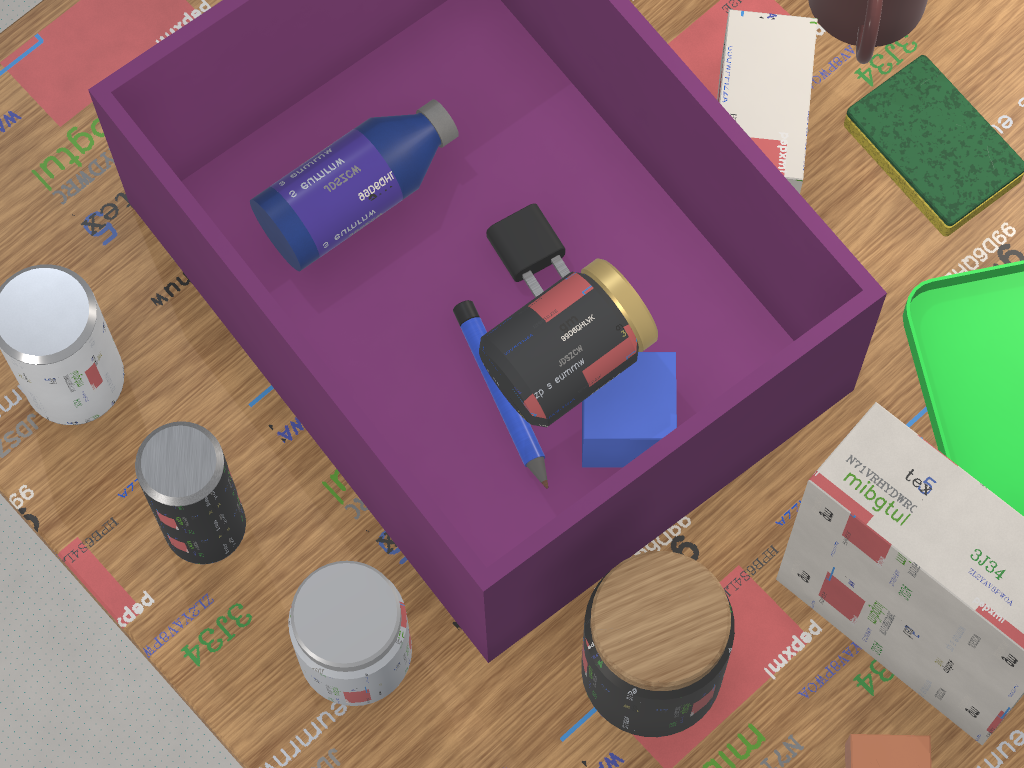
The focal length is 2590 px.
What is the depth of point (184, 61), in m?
1.61
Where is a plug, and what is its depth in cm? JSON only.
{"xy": [527, 246], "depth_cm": 170.7}
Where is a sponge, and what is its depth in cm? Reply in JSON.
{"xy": [934, 145], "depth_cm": 172.7}
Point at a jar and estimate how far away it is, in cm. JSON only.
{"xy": [656, 643], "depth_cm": 150.5}
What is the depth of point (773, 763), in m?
1.61
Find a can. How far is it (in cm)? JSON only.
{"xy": [191, 492], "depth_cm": 153.3}
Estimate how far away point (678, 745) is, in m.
1.61
